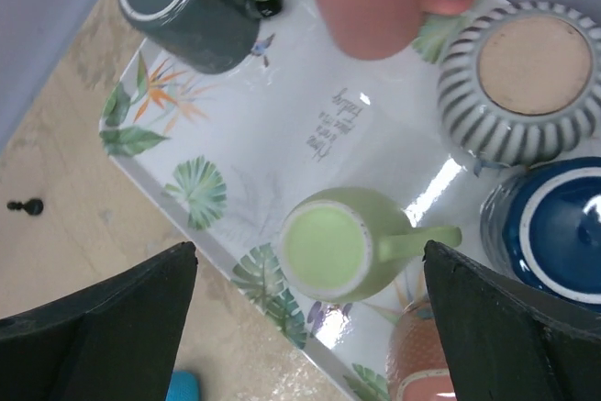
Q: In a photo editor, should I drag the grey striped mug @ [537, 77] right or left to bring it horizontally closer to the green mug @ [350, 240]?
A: left
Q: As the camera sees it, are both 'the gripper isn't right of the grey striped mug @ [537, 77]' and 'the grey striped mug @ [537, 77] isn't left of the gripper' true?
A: yes
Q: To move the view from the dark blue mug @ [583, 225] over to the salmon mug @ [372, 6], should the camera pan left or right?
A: left
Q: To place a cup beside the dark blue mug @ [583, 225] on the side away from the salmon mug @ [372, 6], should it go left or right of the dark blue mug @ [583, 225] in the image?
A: right
